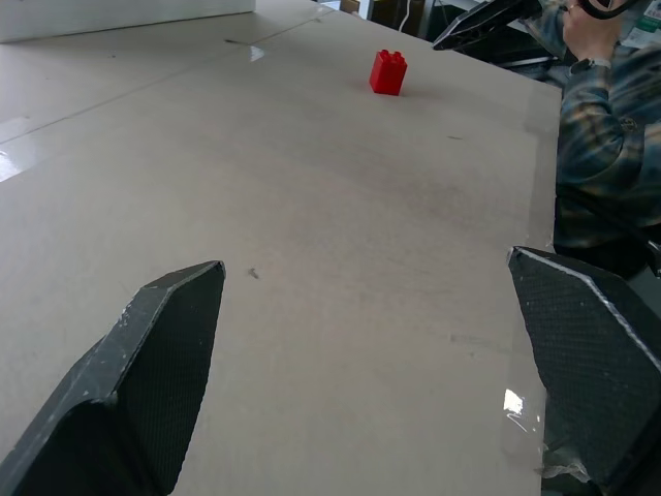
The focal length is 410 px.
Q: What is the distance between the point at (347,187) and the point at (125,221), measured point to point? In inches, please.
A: 6.1 inches
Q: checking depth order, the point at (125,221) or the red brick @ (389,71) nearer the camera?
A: The point at (125,221)
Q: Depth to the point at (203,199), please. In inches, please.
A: 10.6 inches
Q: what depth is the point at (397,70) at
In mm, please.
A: 449 millimetres
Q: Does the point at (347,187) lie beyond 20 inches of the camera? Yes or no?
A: No
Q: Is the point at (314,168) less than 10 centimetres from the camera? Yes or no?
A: No
